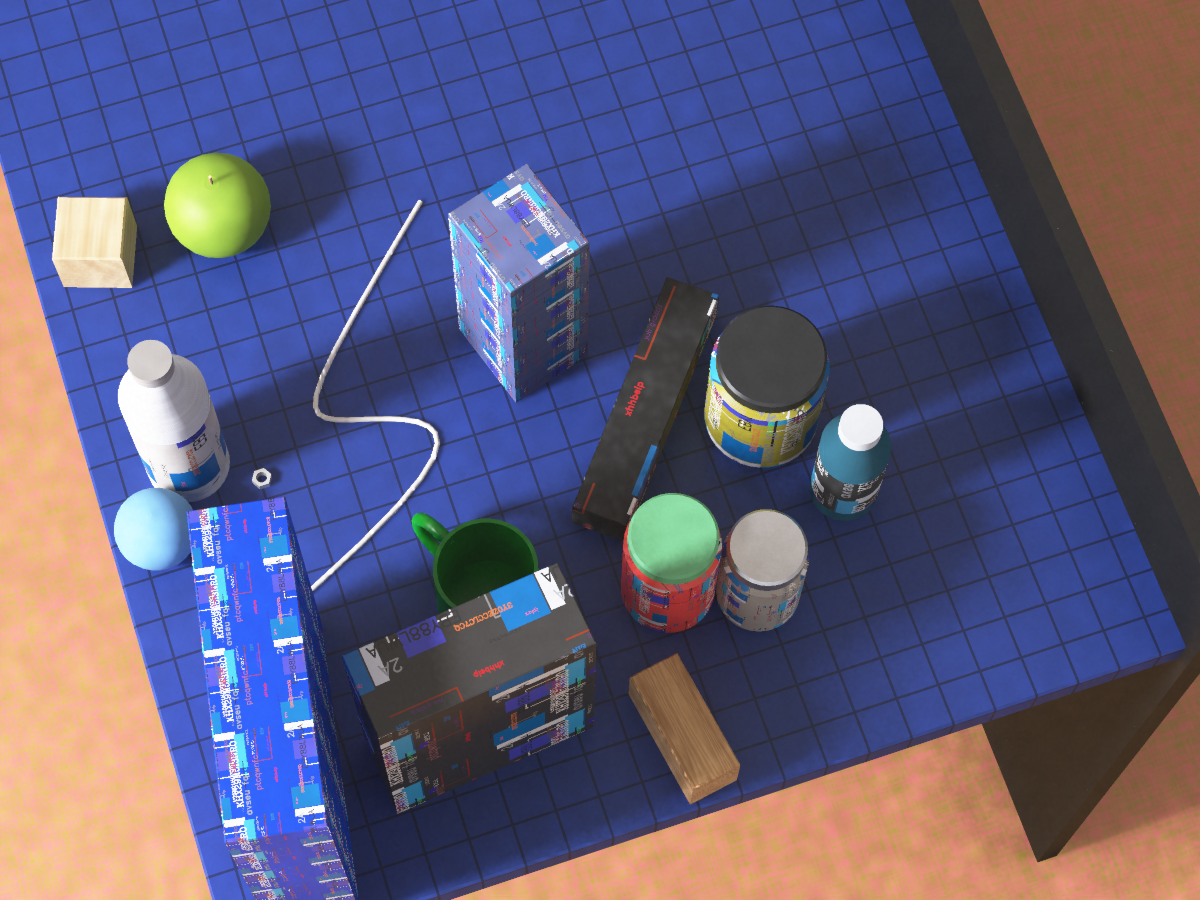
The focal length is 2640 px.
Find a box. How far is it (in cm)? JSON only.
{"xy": [645, 408], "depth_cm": 193.8}
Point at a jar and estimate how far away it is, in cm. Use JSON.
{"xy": [762, 570], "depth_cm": 182.1}
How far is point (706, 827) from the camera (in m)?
2.55
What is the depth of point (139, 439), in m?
1.84
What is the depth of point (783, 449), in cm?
192.6
